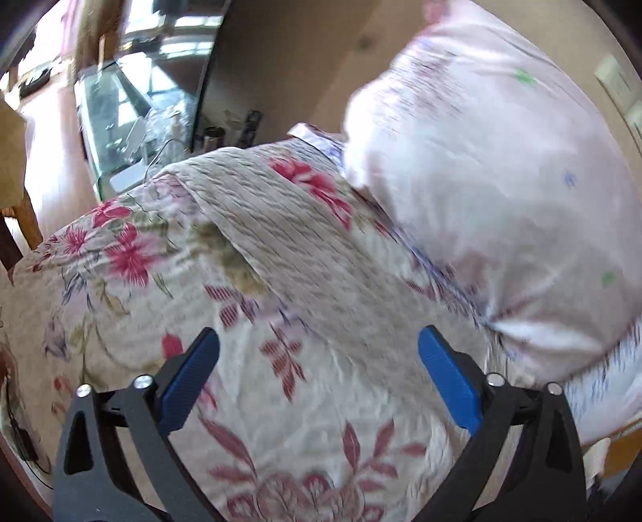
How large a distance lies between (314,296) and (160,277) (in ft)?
0.41

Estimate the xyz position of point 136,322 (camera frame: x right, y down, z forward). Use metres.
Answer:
(-0.121, 0.039, 0.127)

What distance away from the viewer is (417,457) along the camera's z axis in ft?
0.52

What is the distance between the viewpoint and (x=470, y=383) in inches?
2.62

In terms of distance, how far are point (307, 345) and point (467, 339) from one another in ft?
0.70

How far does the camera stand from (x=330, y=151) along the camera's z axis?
0.991ft

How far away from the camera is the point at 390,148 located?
0.824ft

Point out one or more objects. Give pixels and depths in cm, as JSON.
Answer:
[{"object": "floral cloth", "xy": [281, 257], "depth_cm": 20.7}]

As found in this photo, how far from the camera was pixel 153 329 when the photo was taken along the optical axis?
0.428 ft

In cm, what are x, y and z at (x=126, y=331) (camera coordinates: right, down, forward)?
(-12.6, 4.5, 12.0)

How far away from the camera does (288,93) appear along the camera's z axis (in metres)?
0.43

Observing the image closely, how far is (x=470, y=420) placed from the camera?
0.06m

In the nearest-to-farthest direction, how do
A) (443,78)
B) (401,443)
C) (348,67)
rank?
(401,443), (443,78), (348,67)

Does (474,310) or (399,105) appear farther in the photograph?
(474,310)

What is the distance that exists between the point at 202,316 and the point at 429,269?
25.9 centimetres

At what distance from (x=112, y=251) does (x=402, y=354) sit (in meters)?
0.26

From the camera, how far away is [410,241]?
0.961 ft

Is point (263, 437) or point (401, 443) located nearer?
point (263, 437)
